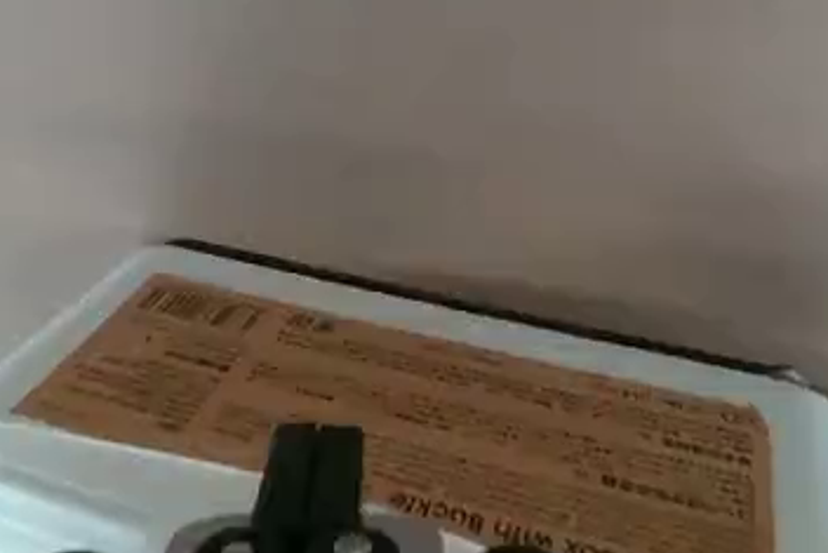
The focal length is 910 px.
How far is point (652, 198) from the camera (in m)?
0.21
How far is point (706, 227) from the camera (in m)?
0.21
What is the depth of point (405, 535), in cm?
14.7
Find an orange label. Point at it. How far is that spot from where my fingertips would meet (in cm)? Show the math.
Where the fingertips would meet: pixel (324, 464), depth ~ 15.6 cm
Orange label: pixel (636, 481), depth ~ 18.2 cm
Forward = object depth - fingertip depth = 18.2 - 15.6 = 2.6 cm
Right of the fingertips ~ 6.1 cm
Down from the fingertips ~ 1.3 cm
Total distance = sqrt(forward**2 + right**2 + down**2) = sqrt(2.6**2 + 6.1**2 + 1.3**2) = 6.8 cm
